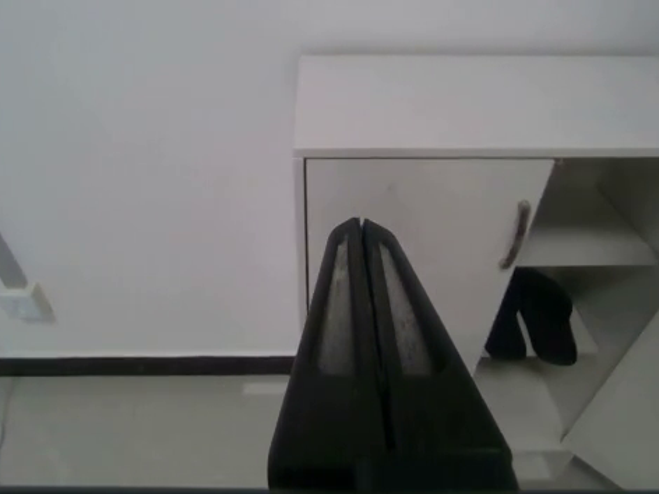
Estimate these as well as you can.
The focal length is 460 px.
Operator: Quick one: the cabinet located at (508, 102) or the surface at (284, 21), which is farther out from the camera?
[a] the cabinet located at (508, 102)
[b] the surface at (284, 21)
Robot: b
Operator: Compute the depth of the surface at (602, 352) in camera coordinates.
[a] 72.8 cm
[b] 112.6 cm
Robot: a
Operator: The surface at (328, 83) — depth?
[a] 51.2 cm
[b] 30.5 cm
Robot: a
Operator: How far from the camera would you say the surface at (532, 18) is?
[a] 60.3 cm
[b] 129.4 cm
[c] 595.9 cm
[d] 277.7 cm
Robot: a
